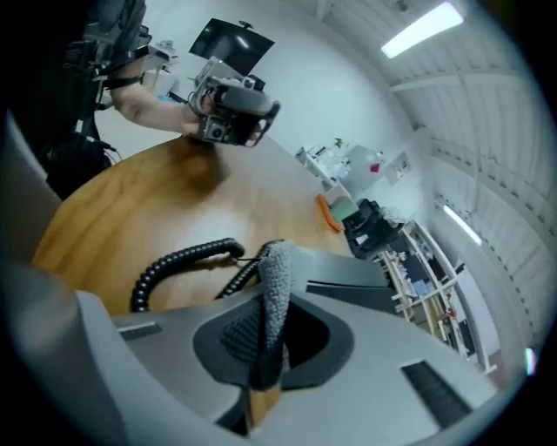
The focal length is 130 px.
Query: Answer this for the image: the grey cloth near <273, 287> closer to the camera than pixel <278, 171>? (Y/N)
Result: Y
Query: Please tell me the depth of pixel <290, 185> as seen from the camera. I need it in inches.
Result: 15.8 inches
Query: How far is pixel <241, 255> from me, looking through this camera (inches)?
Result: 5.4 inches
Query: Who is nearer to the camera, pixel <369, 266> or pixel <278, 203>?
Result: pixel <369, 266>
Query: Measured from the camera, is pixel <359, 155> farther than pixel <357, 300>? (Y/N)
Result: Y
